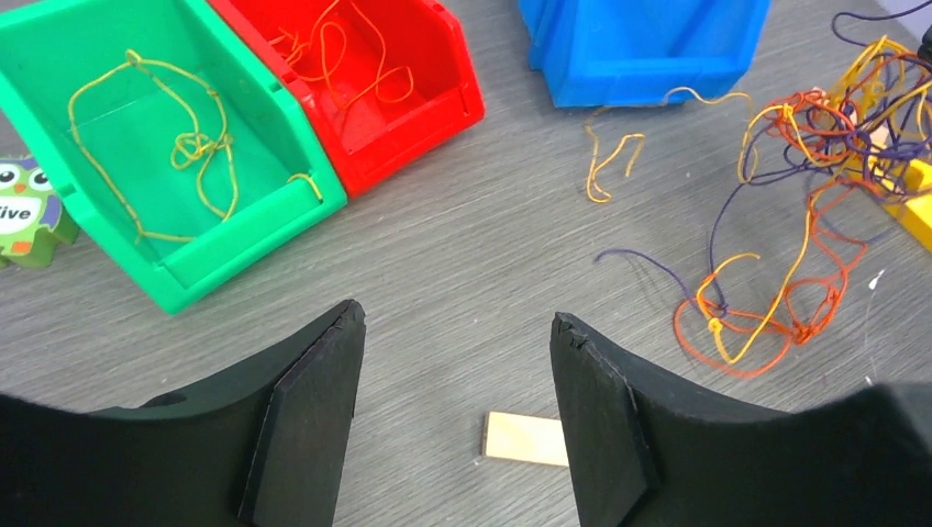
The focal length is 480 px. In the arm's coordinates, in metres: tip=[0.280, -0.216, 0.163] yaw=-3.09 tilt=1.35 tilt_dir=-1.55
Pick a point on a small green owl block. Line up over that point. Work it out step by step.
Small green owl block: pixel (36, 224)
Going straight down, the gripper lands at: (425, 410)
Offset right in the image ≈ -0.231 m
Offset up in the image ≈ 0.095 m
Image right, in the arm's axes = (cos(yaw), sin(yaw)) = (cos(-3.09), sin(-3.09)) = (-0.999, -0.052)
Image up, in the arm's axes = (-sin(yaw), cos(yaw)) = (0.052, -0.999)
Move = offset right × image right + offset up × image up = -0.231 × (-0.999, -0.052) + 0.095 × (0.052, -0.999) = (0.236, -0.083) m
Target = tip + move = (0.280, -0.216) + (0.236, -0.083) = (0.516, -0.299) m
Distance to move = √(0.236² + (-0.083)²) = 0.250 m
Lined up to begin with (within 0.02 m)? 0.250 ≥ 0.02, so no
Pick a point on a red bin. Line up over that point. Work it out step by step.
Red bin: pixel (367, 57)
Going straight down, the gripper lands at: (425, 410)
Offset right in the image ≈ -0.058 m
Offset up in the image ≈ 0.272 m
Image right, in the arm's axes = (cos(yaw), sin(yaw)) = (cos(-3.09), sin(-3.09)) = (-0.999, -0.052)
Image up, in the arm's axes = (-sin(yaw), cos(yaw)) = (0.052, -0.999)
Move = offset right × image right + offset up × image up = -0.058 × (-0.999, -0.052) + 0.272 × (0.052, -0.999) = (0.072, -0.269) m
Target = tip + move = (0.280, -0.216) + (0.072, -0.269) = (0.352, -0.485) m
Distance to move = √(0.072² + (-0.269)²) = 0.278 m
Lined up to begin with (within 0.02 m)? 0.278 ≥ 0.02, so no
